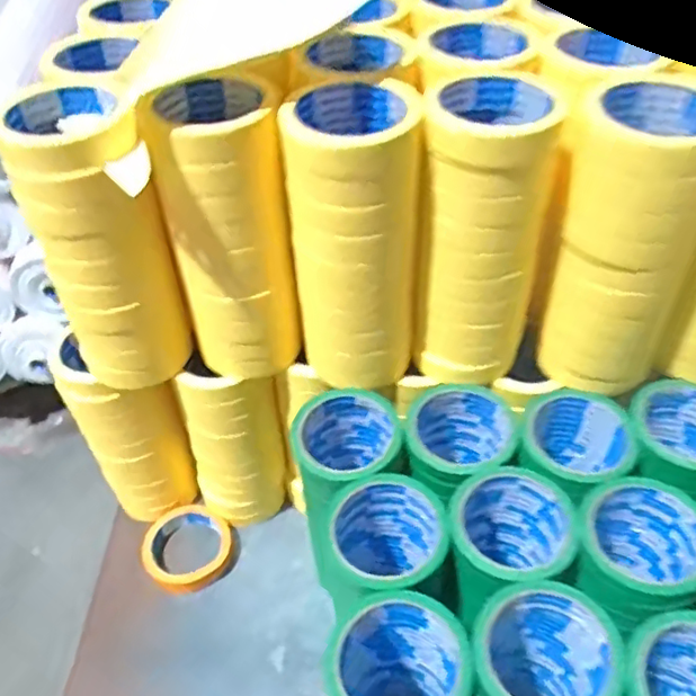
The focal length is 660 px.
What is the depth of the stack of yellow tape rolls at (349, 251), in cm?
54.0
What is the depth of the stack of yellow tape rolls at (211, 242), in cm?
56.4
